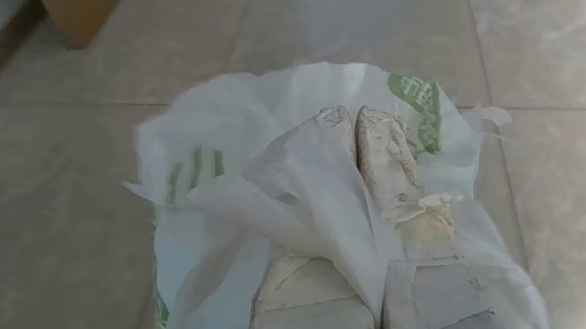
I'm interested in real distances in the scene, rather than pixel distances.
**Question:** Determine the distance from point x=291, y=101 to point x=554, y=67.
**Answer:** I get 1039 mm.

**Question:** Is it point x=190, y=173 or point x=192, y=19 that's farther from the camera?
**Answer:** Point x=192, y=19 is more distant.

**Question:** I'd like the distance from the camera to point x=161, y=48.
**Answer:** I'd estimate 1290 mm.

